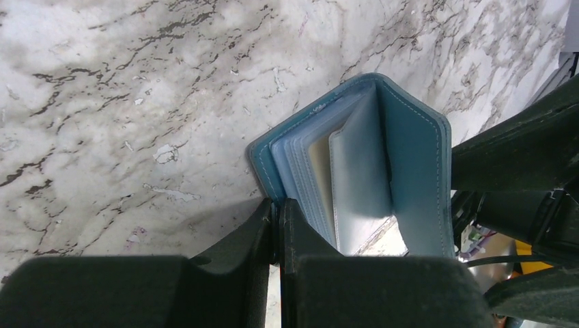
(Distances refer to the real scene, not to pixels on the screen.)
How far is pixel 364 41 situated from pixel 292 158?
0.265 feet

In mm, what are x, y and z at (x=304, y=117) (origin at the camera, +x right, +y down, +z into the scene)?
(6, -25, 145)

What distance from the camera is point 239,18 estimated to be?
115 mm

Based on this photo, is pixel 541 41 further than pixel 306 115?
Yes

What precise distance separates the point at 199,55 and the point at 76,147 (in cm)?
5.2

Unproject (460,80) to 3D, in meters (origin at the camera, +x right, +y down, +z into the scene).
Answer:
(0.143, -0.074, 0.250)

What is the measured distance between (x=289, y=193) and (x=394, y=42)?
0.114 metres

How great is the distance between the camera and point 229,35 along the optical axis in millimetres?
114

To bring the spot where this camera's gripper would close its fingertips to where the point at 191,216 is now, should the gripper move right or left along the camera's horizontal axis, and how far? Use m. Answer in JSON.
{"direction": "left", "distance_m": 0.036}

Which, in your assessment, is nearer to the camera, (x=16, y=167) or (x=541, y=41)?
(x=16, y=167)

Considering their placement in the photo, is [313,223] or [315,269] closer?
[315,269]

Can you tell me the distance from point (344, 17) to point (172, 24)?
0.284ft

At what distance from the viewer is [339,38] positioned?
150mm

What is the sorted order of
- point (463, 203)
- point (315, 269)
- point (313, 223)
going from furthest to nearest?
point (463, 203) > point (313, 223) > point (315, 269)

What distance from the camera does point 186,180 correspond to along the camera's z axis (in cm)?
12.0

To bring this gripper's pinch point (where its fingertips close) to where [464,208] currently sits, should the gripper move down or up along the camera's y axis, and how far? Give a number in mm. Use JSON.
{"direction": "down", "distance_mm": 29}

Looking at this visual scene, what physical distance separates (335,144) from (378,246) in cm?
13.3

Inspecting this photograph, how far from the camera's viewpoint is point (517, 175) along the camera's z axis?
0.441ft

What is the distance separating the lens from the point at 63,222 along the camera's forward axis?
0.318 ft

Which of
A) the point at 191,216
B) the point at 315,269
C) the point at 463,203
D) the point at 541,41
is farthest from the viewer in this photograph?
the point at 541,41

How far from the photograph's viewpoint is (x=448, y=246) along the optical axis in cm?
14.4

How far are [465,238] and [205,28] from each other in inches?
15.50

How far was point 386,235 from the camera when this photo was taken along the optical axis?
0.809ft

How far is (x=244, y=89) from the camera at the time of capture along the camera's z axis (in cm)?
12.5

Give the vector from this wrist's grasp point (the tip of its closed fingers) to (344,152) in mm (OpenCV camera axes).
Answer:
(34, -27, 3)

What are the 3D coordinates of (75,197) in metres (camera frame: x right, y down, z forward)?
(-0.072, 0.010, 0.097)

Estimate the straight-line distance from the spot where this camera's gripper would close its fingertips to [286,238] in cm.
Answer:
5.6
